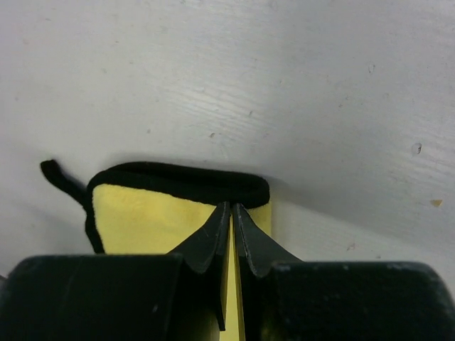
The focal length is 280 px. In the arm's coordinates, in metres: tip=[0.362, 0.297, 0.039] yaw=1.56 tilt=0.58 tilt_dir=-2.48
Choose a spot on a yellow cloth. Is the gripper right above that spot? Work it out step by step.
Yellow cloth: at (138, 220)
Spot straight below the gripper: (239, 196)
Offset right in the image ≈ -0.071 m
Offset up in the image ≈ -0.029 m
Image right, in the arm's axes = (cos(yaw), sin(yaw)) = (cos(1.56), sin(1.56)) = (0.011, 1.000)
Image up, in the arm's axes = (-sin(yaw), cos(yaw)) = (-1.000, 0.011)
Move = offset right * image right + offset up * image up = -0.071 * (0.011, 1.000) + (-0.029) * (-1.000, 0.011) = (0.028, -0.071) m
Target = tip + move = (0.362, 0.297) + (0.028, -0.071) = (0.390, 0.226) m
Length of the move = sqrt(0.028^2 + (-0.071)^2) = 0.076 m
Lined up (within 0.02 m)? 0.076 >= 0.02, so no
